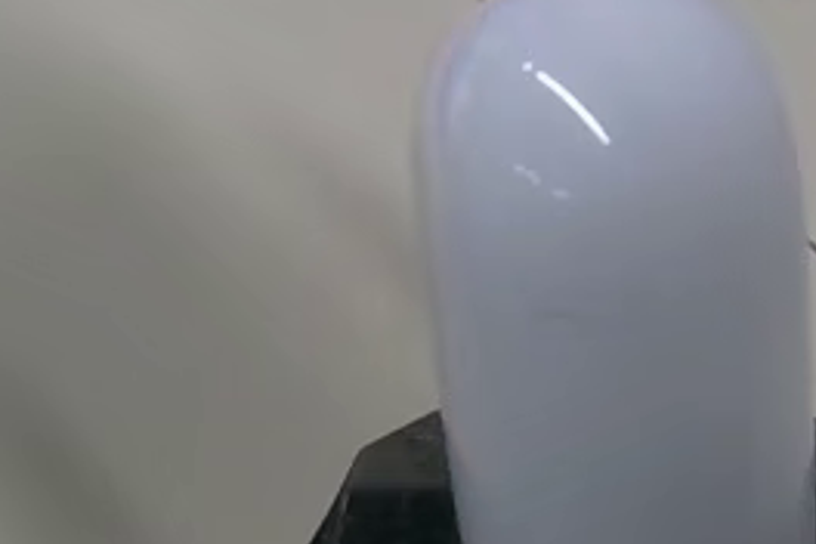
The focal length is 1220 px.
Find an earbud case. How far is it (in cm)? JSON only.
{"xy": [616, 292], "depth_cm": 6.3}
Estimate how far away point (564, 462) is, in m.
0.07
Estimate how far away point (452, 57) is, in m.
0.07
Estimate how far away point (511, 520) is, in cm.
6.7
